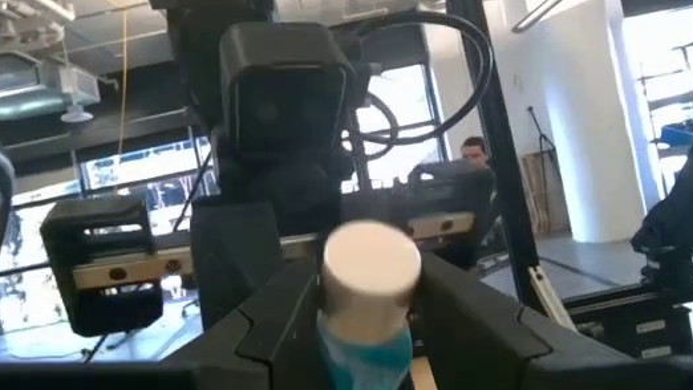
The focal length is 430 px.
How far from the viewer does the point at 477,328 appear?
0.073 m

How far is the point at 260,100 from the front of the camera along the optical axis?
0.528ft

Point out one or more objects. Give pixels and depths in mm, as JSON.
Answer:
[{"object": "cap", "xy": [371, 261], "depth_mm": 95}]

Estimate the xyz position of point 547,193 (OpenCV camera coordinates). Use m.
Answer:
(2.176, -0.022, 4.724)

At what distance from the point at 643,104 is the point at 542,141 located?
936 mm

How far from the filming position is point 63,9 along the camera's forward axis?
3.463 m

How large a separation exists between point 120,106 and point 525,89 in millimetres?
4262

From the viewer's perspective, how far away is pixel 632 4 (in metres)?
4.286

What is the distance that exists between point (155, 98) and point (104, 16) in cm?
99.1

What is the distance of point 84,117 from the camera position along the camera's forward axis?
14.527ft

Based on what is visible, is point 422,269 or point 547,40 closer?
point 422,269

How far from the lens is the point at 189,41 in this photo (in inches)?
8.17

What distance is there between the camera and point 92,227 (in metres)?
0.148

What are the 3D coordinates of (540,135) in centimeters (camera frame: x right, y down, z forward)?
(207.8, -63.3, 465.4)

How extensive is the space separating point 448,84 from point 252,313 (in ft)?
15.345

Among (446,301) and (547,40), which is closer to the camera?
(446,301)

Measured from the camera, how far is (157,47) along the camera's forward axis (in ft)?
14.009

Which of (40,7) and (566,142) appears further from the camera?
(566,142)
